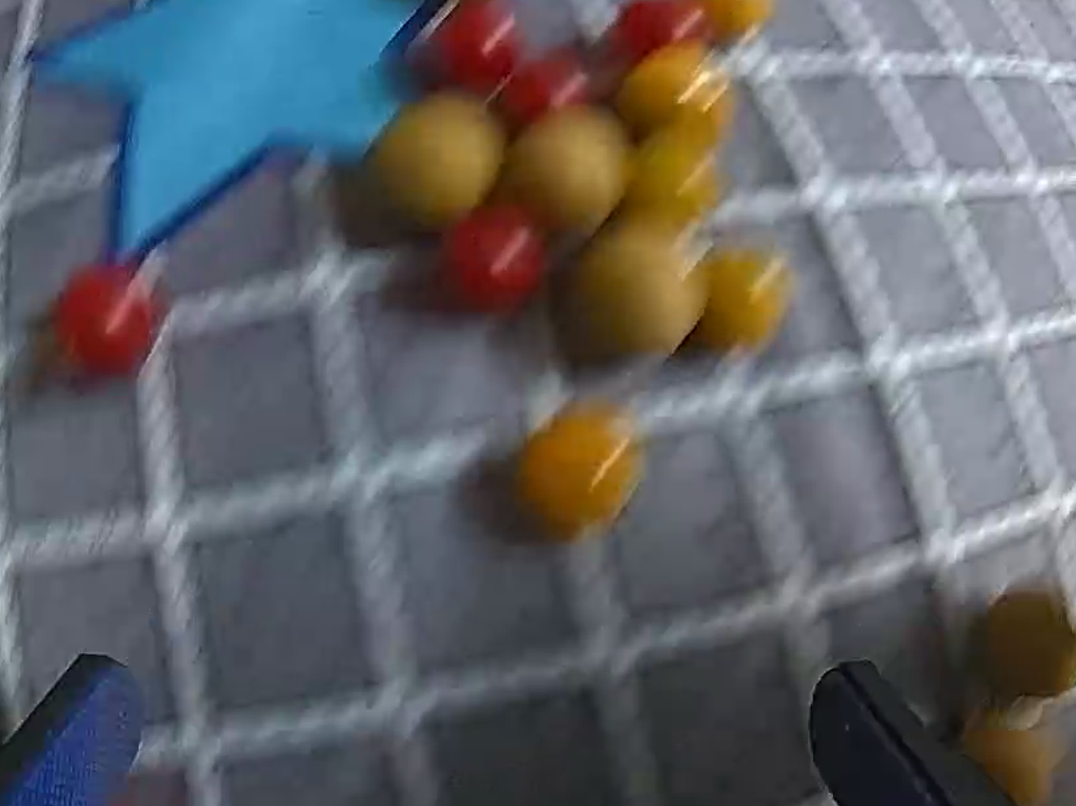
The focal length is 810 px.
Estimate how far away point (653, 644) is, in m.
0.137
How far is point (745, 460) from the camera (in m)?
0.148
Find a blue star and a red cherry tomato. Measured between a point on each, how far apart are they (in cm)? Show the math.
Blue star: at (263, 48), depth ≈ 17.7 cm
Red cherry tomato: at (496, 255), depth ≈ 15.3 cm
Offset across the image ≈ 8.1 cm
Depth offset = 17.7 - 15.3 = 2.4 cm
Total distance = sqrt(offset across the image^2 + depth offset^2) = sqrt(8.1^2 + 2.4^2) = 8.4 cm
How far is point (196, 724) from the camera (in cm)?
13.0
